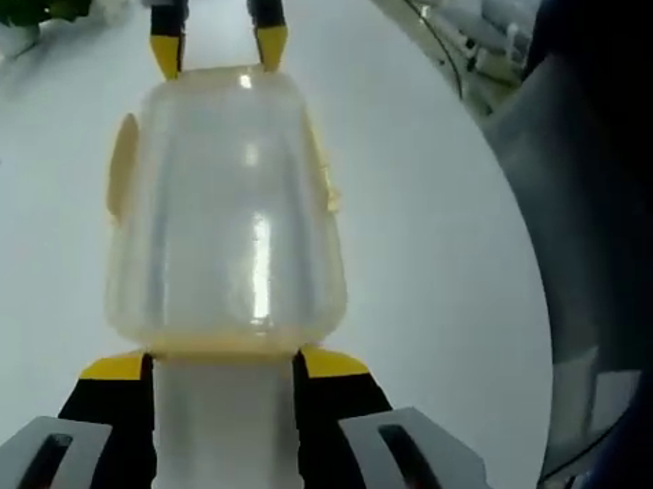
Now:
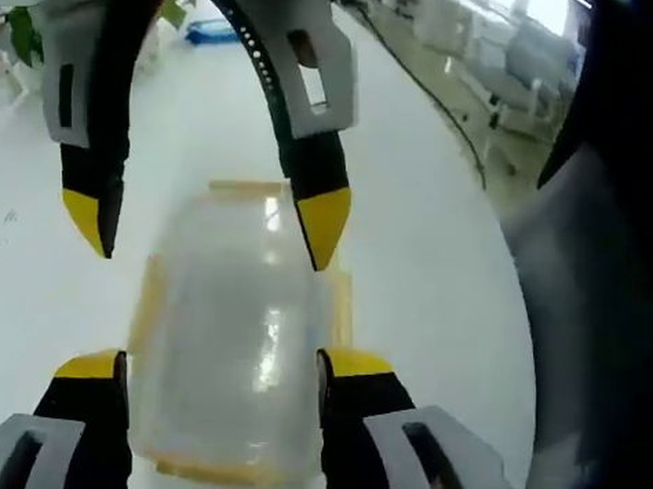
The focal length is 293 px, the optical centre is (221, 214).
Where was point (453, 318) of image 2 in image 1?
[449, 207]
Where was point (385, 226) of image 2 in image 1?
[367, 123]
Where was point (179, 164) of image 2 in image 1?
[161, 86]
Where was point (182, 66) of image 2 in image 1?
hidden
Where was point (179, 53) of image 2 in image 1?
hidden
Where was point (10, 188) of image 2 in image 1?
out of view
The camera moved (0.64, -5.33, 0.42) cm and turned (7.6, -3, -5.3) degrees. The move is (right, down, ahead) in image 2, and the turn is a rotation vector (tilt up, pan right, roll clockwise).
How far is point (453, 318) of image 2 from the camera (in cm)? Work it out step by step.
Same point in image 1: (449, 207)
Lens distortion: too large to triangulate
Depth ≈ 18.4 cm
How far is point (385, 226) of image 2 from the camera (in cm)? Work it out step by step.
Same point in image 1: (367, 123)
Lens distortion: too large to triangulate
Depth ≈ 24.9 cm
